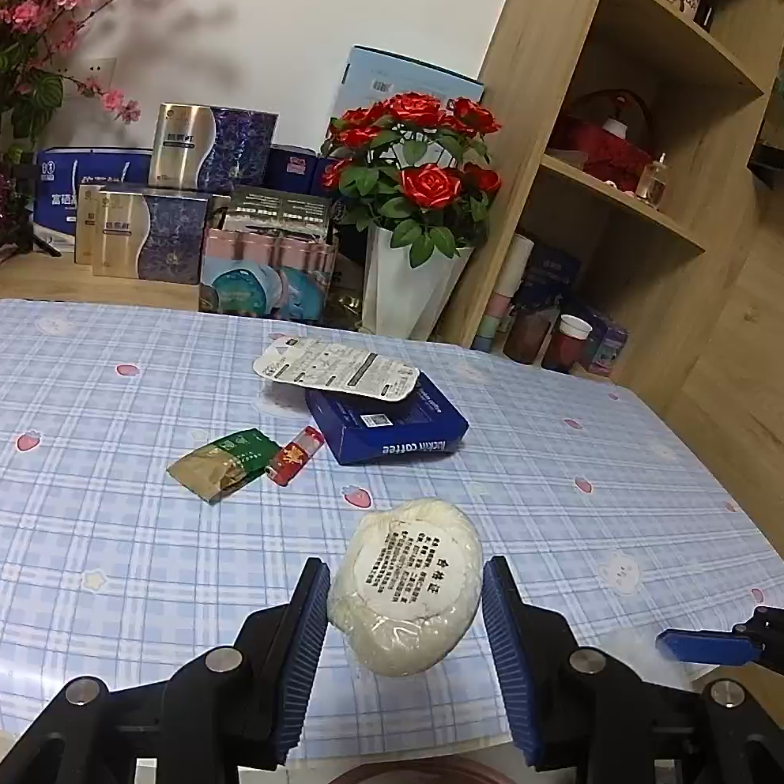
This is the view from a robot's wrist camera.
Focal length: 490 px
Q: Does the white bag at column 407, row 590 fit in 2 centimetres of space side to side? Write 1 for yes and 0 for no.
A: 0
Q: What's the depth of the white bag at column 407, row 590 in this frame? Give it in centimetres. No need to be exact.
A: Around 12 centimetres
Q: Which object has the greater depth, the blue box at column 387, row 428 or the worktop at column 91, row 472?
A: The blue box
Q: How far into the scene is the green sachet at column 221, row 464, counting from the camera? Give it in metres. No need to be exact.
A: Around 0.40 metres
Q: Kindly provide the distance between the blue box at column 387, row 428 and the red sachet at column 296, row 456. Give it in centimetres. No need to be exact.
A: Around 9 centimetres
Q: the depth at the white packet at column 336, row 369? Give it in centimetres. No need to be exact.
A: Around 49 centimetres
